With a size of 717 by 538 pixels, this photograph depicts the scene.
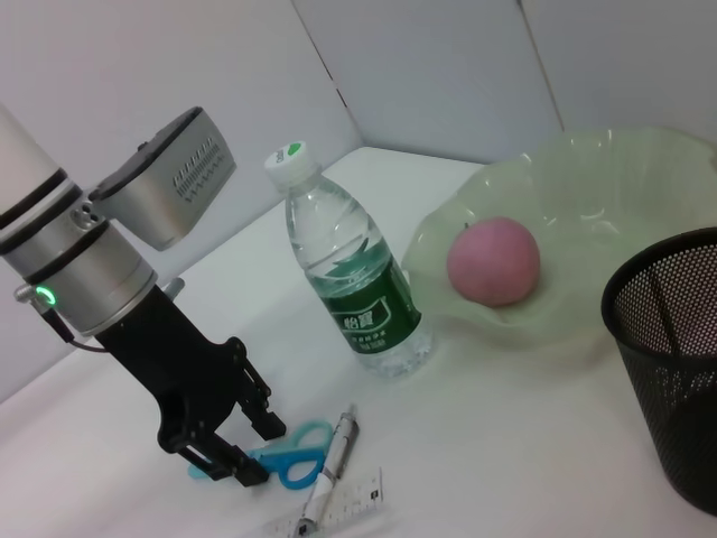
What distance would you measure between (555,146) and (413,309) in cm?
18.4

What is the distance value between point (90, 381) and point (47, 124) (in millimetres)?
284

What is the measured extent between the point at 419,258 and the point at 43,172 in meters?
0.263

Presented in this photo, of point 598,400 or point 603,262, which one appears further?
point 603,262

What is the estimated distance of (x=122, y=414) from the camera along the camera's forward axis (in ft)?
2.082

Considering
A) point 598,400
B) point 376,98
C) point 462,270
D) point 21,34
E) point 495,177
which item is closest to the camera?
point 598,400

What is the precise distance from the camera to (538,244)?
0.536 m

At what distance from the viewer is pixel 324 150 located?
925mm

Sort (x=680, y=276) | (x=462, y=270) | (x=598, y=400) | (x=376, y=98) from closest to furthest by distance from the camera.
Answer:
1. (x=680, y=276)
2. (x=598, y=400)
3. (x=462, y=270)
4. (x=376, y=98)

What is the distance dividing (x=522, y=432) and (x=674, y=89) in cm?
25.1

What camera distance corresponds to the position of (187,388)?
16.12 inches

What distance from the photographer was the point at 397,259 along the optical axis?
63.3 centimetres

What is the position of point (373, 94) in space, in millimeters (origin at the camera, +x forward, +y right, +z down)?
(831, 9, -215)

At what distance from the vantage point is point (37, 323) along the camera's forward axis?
0.793 metres

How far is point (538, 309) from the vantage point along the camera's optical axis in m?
0.477

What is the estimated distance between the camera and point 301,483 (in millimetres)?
447

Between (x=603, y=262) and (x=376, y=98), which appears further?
(x=376, y=98)

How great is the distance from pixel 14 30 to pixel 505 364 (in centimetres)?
61.1

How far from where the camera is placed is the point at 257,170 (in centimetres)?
88.4

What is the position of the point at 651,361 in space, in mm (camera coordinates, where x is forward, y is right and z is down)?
(265, 111, 35)

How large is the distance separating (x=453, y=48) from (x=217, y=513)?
448mm

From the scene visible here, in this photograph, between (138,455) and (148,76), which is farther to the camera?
(148,76)

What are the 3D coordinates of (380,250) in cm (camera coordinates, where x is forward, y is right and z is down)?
(45.4, 0.9, -1.4)
